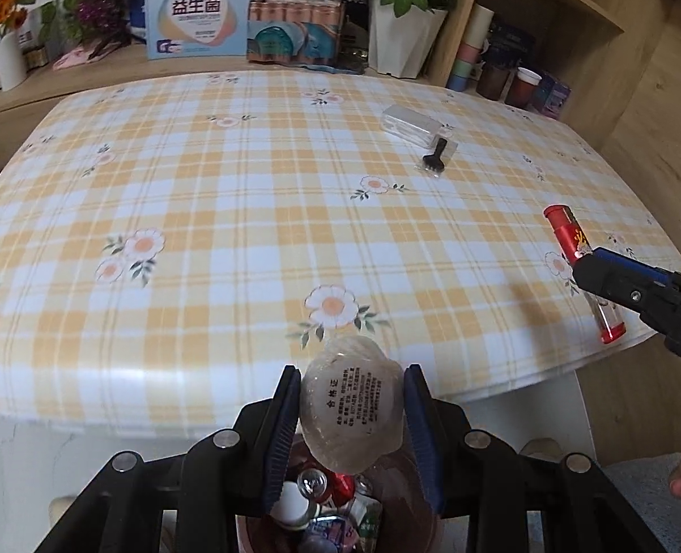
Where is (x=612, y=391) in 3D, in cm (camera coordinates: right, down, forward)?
(71.7, 30.0, 67.6)

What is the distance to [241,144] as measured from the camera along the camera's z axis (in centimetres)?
38.1

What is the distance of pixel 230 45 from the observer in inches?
26.04

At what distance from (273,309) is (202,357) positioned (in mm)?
64

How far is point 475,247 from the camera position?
1.091 ft

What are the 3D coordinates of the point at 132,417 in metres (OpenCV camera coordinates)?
(-0.147, 0.098, 0.198)

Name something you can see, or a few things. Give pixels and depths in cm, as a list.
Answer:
- wrapped puck (352, 411): 11.5 cm
- bin (335, 541): 46.2 cm
- worktop (238, 224): 30.0 cm
- lighter (573, 246): 15.9 cm

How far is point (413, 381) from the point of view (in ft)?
0.367

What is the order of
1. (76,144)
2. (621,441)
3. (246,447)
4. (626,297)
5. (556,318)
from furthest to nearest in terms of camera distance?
(621,441)
(76,144)
(556,318)
(626,297)
(246,447)

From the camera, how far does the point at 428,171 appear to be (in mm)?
404

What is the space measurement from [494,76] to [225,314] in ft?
2.782

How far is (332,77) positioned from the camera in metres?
0.566

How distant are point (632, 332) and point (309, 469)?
503mm

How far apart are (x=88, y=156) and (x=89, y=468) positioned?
60.5 centimetres

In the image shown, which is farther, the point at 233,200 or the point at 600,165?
the point at 600,165

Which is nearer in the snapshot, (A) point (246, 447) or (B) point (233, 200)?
(A) point (246, 447)

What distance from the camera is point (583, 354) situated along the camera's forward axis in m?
0.286

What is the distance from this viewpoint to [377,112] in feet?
1.613
